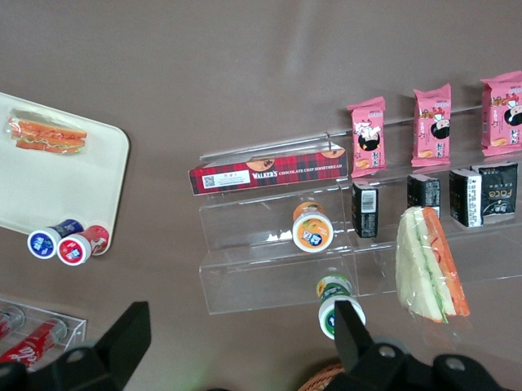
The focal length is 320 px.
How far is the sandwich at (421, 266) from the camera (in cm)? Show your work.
Actual size ≈ 13.7 cm
Edge pixels: (404, 214), (440, 322)
Size in the image = sqrt((440 - 404)^2 + (322 - 214)^2) = 114 px
Distance = focal length * actual size / size in the image = 320 * 13.7 / 114 = 38.5 cm
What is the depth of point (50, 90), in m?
0.590
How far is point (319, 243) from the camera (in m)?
0.428
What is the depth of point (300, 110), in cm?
56.4
